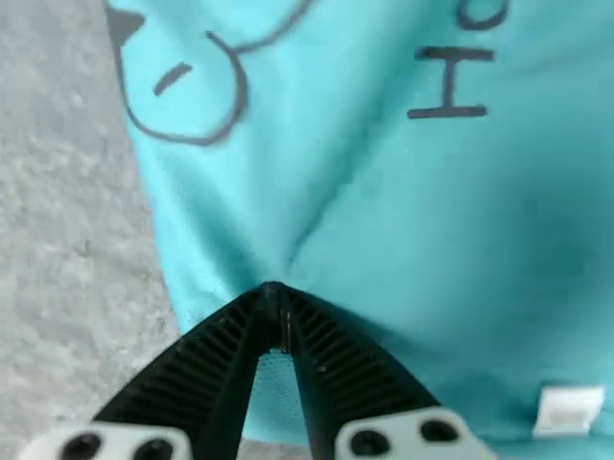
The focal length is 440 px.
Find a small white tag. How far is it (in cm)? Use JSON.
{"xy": [570, 408], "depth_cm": 12.1}
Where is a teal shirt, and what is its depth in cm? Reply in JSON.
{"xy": [385, 193], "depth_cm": 11.6}
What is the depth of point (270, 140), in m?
0.112
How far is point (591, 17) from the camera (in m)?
0.099
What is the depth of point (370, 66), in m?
0.104
